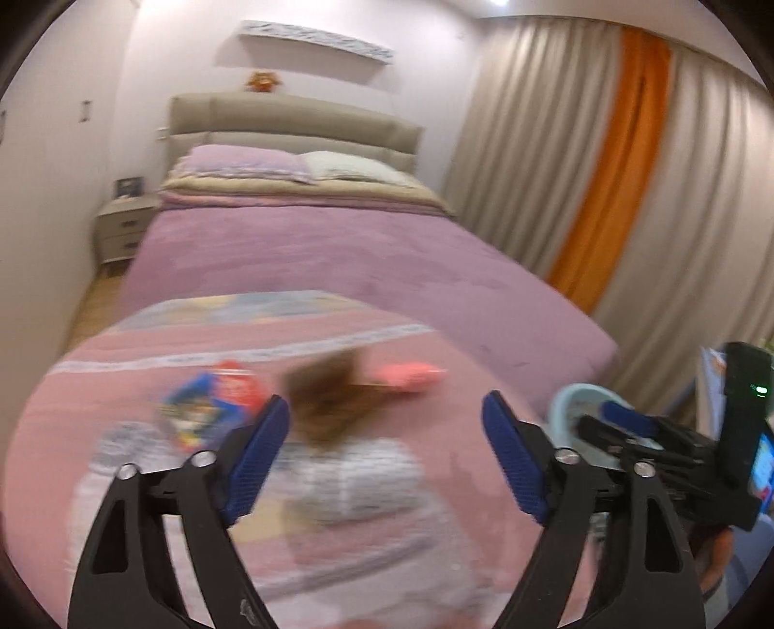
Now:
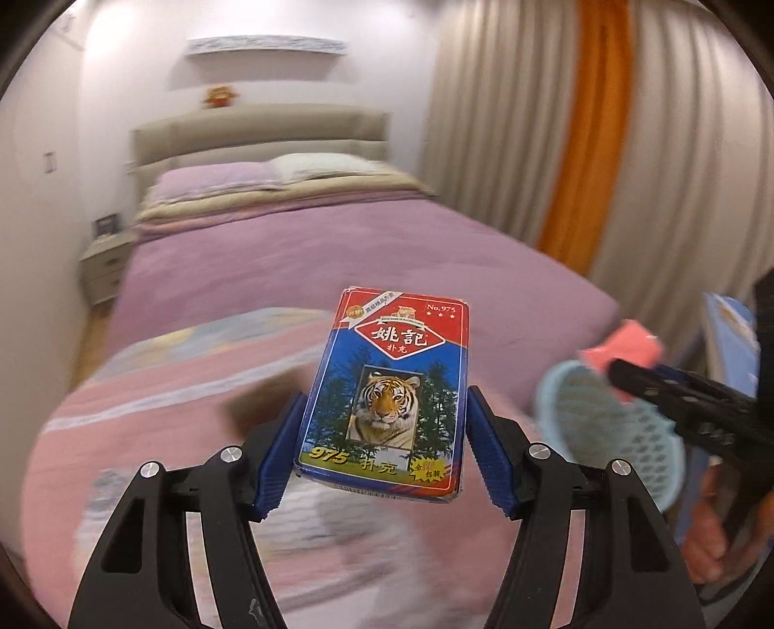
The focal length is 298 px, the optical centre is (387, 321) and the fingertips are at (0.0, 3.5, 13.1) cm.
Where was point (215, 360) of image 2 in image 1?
[258, 330]
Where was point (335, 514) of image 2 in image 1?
[371, 490]
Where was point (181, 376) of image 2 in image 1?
[220, 339]
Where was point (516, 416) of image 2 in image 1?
[538, 422]
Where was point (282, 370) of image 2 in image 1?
[334, 349]
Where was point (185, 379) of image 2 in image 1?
[225, 342]
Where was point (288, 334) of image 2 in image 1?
[331, 317]
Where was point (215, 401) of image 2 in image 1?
[263, 368]
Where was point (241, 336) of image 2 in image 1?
[283, 311]
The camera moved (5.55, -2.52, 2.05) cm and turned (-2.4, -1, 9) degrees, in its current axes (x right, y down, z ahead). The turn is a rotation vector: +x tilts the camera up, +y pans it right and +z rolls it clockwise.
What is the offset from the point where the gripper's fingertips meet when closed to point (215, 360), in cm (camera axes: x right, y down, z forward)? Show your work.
Match in image 1: (258, 330)
Lens distortion: too large to triangulate
Estimated depth ≈ 29.1 cm
Right of the camera ≈ -19.1 cm
Down from the camera ≈ 4.4 cm
Offset = (right, down, depth) - fingertips = (-19.1, 4.4, 29.1) - (0.0, 3.5, 13.1) = (-19.1, 0.9, 16.0) cm
Would closing now pinch that exact spot? no
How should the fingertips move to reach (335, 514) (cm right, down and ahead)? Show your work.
Match in image 1: (371, 490)
Lens distortion: too large to triangulate
Estimated depth ≈ 18.9 cm
Right of the camera ≈ -3.9 cm
Down from the camera ≈ 14.6 cm
Offset = (right, down, depth) - fingertips = (-3.9, 14.6, 18.9) - (0.0, 3.5, 13.1) = (-3.9, 11.1, 5.8) cm
Would closing now pinch that exact spot? no
